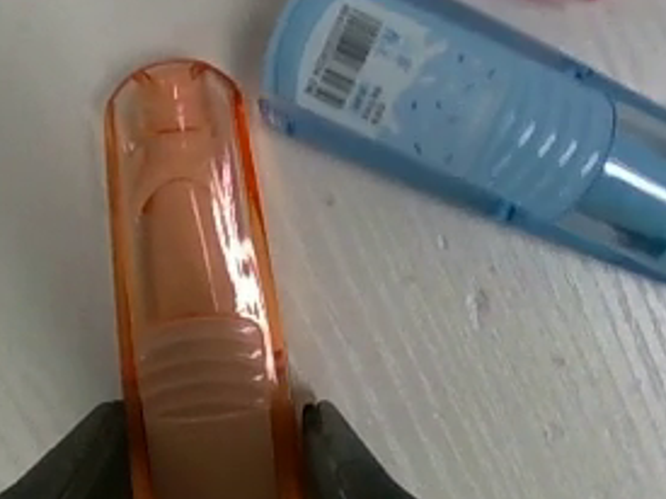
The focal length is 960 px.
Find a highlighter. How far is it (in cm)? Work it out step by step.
Position in the image: (386, 73)
Opposite edges: (508, 222), (582, 67)
Span in pixels = √((582 - 508)² + (222 - 67)²) = 172 px
Real span ≈ 2.4 cm
Distance from the camera = focal length × real span / span in pixels = 960 × 2.4 / 172 = 13.4 cm
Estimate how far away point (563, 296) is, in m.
0.148
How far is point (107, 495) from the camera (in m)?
0.104
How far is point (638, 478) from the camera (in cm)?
15.2
